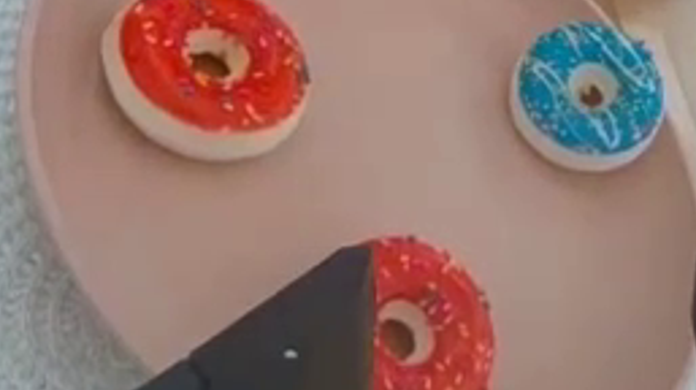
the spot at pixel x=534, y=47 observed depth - 10.6 in
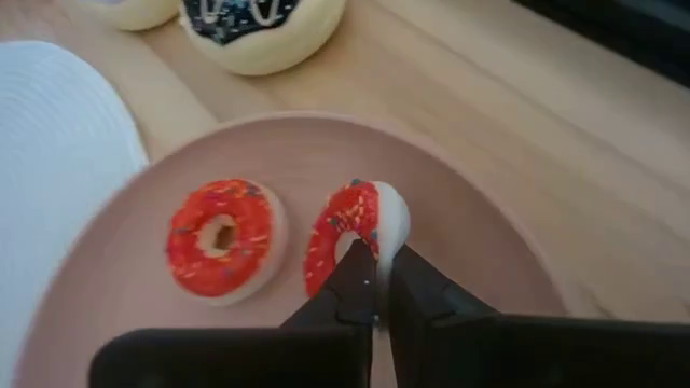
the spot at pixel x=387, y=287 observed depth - 3.4 in
